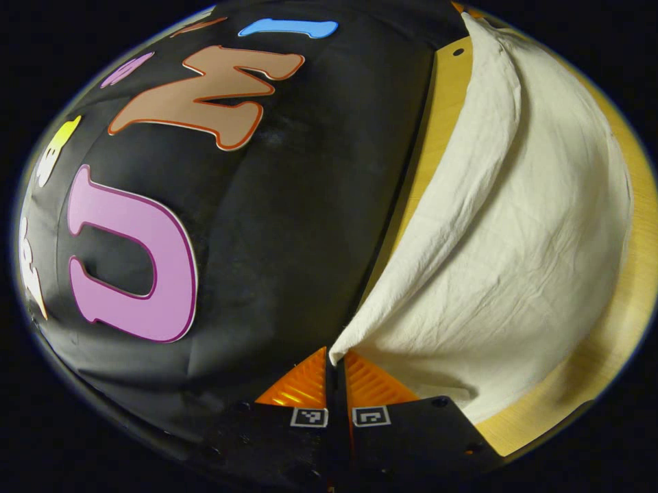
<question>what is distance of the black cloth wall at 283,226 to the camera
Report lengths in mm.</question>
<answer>336</answer>
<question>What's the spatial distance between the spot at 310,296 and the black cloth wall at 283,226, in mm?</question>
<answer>147</answer>
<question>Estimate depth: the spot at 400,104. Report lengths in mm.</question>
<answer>398</answer>
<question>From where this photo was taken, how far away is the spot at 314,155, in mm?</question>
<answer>342</answer>
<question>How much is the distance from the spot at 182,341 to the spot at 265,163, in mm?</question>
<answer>363</answer>
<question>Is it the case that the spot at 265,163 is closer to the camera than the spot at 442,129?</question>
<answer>Yes.</answer>
